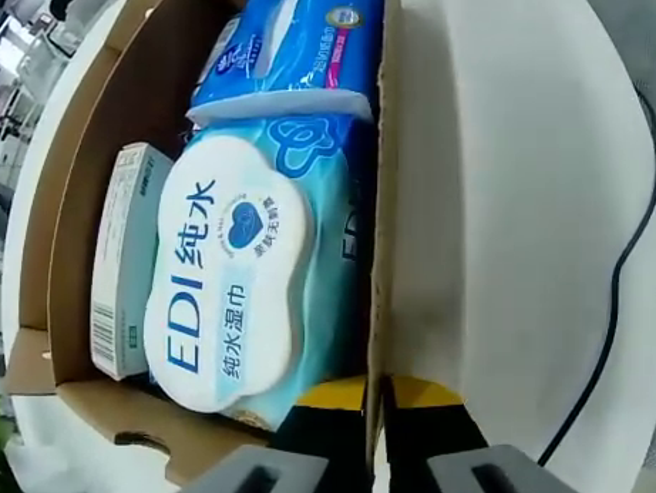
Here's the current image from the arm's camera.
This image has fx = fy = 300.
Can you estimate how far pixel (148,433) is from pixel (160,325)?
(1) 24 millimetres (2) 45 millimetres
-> 2
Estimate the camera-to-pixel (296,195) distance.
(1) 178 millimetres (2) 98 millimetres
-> 2
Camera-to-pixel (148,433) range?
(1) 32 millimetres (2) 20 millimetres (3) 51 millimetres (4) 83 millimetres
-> 4
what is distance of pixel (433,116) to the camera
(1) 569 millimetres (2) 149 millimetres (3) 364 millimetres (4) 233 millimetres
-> 2
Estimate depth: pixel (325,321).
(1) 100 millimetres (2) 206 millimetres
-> 1
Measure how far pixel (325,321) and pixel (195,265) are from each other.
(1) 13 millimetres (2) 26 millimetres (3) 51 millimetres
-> 3
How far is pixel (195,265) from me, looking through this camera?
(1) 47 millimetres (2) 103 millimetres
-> 2
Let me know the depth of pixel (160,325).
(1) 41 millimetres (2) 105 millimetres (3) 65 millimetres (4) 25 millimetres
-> 2
